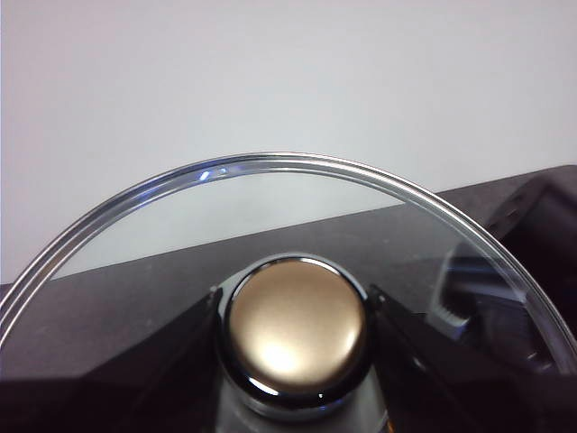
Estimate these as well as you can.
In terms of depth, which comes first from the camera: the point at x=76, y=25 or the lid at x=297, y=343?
The lid at x=297, y=343

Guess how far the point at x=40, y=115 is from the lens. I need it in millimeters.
Roughly 661 mm

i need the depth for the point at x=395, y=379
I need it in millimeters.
Roughly 99 mm

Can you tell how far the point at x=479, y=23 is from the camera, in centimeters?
Roughly 77.9 cm

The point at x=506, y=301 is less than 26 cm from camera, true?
Yes

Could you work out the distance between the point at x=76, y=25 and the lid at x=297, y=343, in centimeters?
Roughly 69.8 cm

